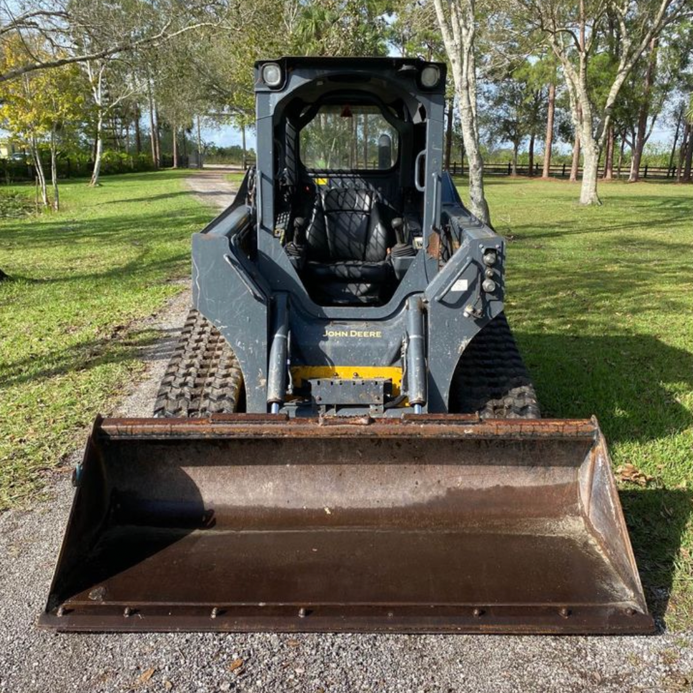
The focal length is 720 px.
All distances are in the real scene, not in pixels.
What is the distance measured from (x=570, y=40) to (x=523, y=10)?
7201 millimetres

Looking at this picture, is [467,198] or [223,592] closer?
[223,592]

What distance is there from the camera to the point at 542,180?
44.4 meters

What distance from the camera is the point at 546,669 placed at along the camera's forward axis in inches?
114

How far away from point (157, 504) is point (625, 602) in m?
2.23

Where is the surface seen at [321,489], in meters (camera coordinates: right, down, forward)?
(-0.12, 0.72, 3.62)

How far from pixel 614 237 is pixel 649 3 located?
9.83 metres

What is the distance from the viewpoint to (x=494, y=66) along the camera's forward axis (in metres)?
19.2

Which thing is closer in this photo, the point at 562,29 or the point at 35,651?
the point at 35,651

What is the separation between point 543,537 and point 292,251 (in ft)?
9.28

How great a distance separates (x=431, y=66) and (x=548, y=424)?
90.8 inches

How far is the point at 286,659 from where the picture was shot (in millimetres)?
2984

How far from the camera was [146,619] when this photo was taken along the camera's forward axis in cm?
296

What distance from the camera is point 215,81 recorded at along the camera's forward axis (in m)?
33.8

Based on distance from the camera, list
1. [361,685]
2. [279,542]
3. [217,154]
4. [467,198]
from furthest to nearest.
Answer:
[217,154] > [467,198] > [279,542] > [361,685]

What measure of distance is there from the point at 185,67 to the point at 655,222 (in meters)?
14.0

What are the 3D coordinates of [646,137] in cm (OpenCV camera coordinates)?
(2116, -1476, 5062)

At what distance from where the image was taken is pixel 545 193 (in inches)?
1201

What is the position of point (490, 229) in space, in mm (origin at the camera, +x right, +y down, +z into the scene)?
(920, -752, 4598)

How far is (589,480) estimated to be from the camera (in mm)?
3514

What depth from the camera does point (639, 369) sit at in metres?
6.51

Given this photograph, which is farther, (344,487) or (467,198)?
(467,198)

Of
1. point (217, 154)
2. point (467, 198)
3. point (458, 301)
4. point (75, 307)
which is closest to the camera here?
point (458, 301)
